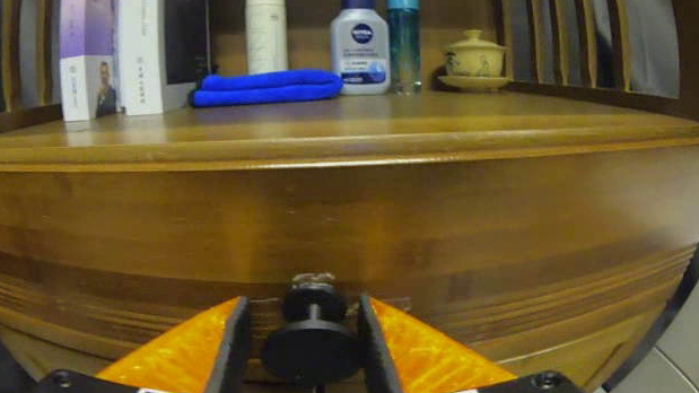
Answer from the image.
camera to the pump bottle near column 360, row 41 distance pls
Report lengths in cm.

Looks like 33.5 cm.

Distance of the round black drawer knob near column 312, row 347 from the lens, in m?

Maybe 0.125 m.

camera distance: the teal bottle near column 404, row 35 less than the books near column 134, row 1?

No

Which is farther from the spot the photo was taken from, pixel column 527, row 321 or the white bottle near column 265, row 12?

My answer is the white bottle near column 265, row 12.

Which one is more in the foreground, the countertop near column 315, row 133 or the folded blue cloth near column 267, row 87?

The countertop, I think.

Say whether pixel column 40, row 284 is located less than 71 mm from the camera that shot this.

No

